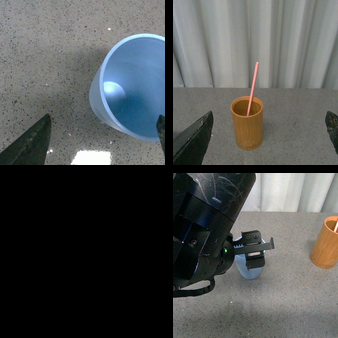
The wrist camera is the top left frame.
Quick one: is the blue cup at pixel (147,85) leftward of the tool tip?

No.

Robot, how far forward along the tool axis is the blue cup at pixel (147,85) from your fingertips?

About 6.8 cm, forward only.

